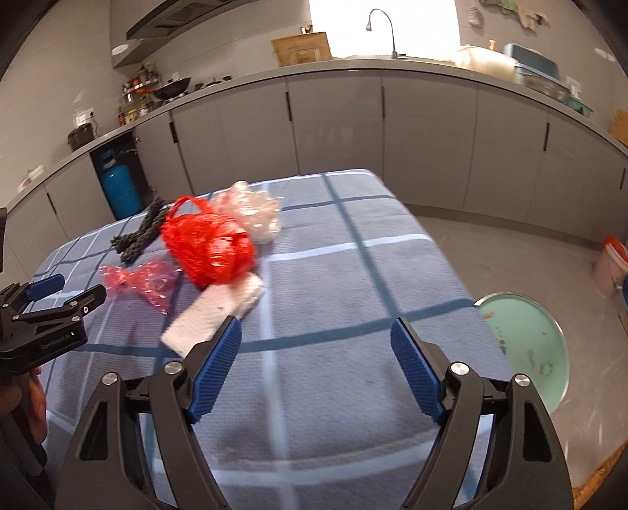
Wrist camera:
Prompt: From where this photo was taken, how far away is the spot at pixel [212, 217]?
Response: 21.5 cm

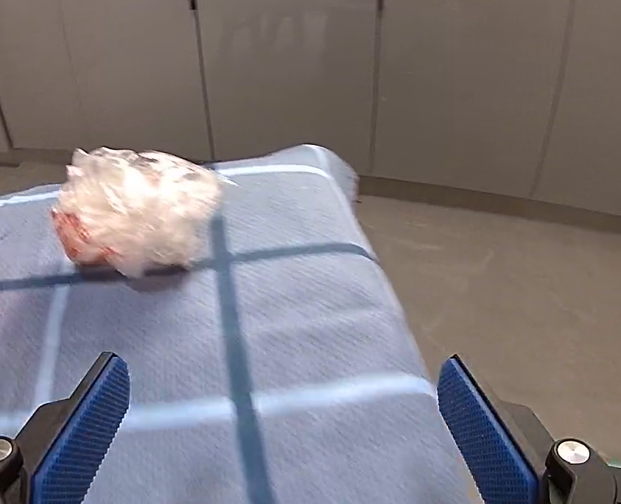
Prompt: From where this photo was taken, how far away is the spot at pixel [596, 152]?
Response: 94.5 cm

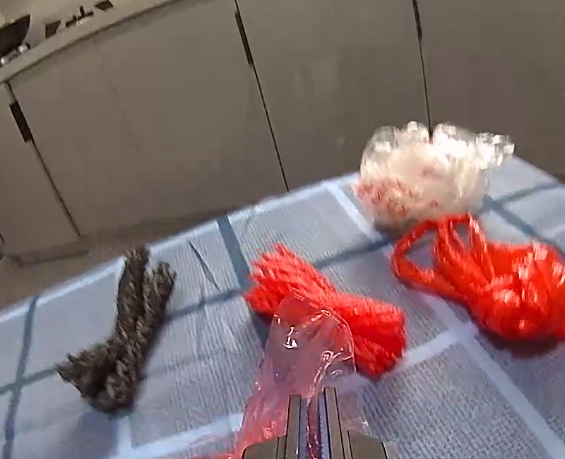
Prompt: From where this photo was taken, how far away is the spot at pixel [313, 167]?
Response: 124.0 cm

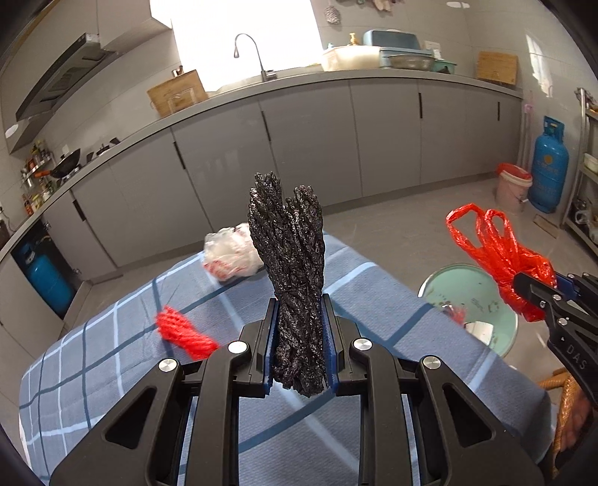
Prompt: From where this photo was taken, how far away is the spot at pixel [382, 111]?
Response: 94.9 cm

